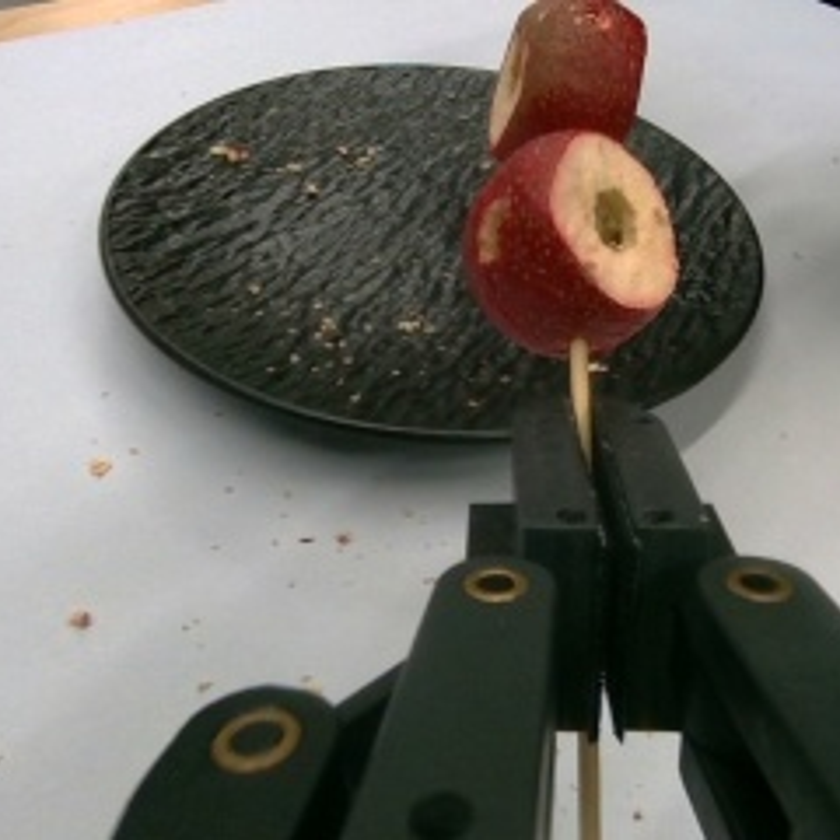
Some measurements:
[request] Let's figure out how wide the red hollowed fruit slice at (568, 250) is. Reply in plain English.
[reply] 2.5 cm wide.
[request] From the camera, how far is the red hollowed fruit slice at (568, 250)? Reply in plain English.
[reply] 8.3 cm or so.
